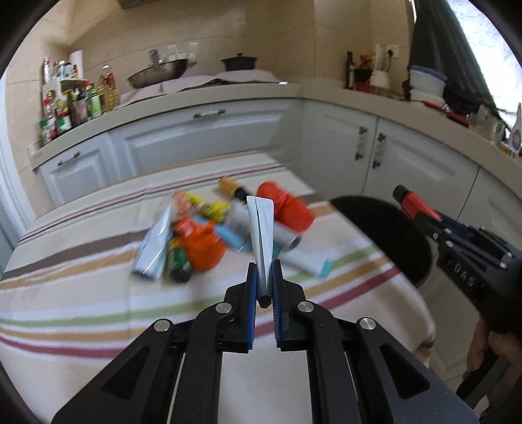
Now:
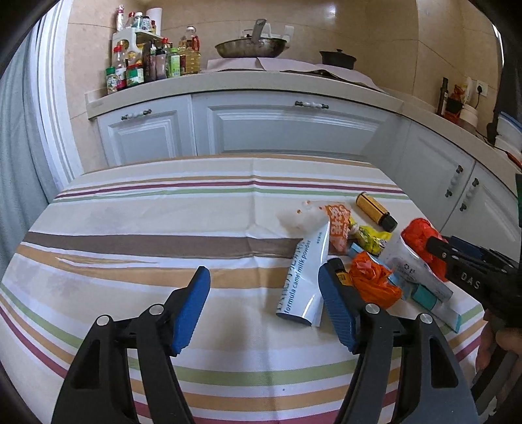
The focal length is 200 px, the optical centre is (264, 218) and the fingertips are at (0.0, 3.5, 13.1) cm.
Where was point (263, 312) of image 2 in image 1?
[129, 276]
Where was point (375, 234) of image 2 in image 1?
[221, 207]
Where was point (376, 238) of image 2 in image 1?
[219, 209]
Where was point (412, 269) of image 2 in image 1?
[244, 226]
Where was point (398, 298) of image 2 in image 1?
[222, 248]
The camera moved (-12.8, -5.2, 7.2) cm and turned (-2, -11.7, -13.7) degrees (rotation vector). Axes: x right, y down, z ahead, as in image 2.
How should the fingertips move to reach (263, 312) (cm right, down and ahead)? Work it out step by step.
Same point in image 1: (129, 276)
Lens distortion: too large to triangulate
Depth: about 15.4 cm
Right of the camera: about 0.0 cm
Down from the camera: about 7.8 cm
Offset = (right, down, depth) - fingertips = (0.0, 7.8, 15.4) - (0.0, 3.5, 13.1) = (0.0, 4.3, 2.3) cm
Would closing now pinch that exact spot? no
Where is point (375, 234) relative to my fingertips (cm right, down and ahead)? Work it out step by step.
Same point in image 1: (221, 207)
Lens distortion: too large to triangulate
Depth: about 21.1 cm
Right of the camera: about 13.3 cm
Down from the camera: about 1.8 cm
Offset = (right, down, depth) - fingertips = (13.3, 1.8, 21.1) - (0.0, 3.5, 13.1) = (13.3, -1.7, 8.0) cm
Would closing now pinch that exact spot? no
